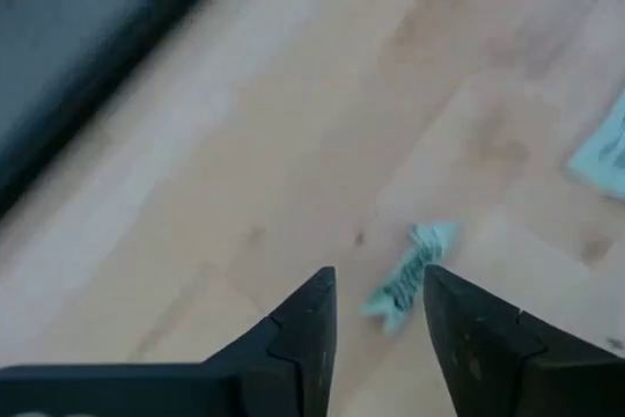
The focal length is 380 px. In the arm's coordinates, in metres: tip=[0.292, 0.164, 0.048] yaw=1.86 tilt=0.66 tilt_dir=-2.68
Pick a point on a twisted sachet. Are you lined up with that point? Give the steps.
Twisted sachet: pixel (407, 272)
Where the gripper would land if lowered vertically: (383, 292)
Offset right in the picture ~ 0.011 m
Offset up in the picture ~ 0.008 m
Picture right, in the arm's axes = (cos(yaw), sin(yaw)) = (cos(1.86), sin(1.86)) = (-0.285, 0.958)
Picture up, in the arm's axes = (-sin(yaw), cos(yaw)) = (-0.958, -0.285)
Move = offset right * picture right + offset up * picture up = 0.011 * (-0.285, 0.958) + 0.008 * (-0.958, -0.285) = (-0.011, 0.008) m
Target = tip + move = (0.292, 0.164) + (-0.011, 0.008) = (0.281, 0.172) m
Distance to move = sqrt((-0.011)**2 + 0.008**2) = 0.014 m
Lined up (within 0.02 m)? 0.014 < 0.02, so yes
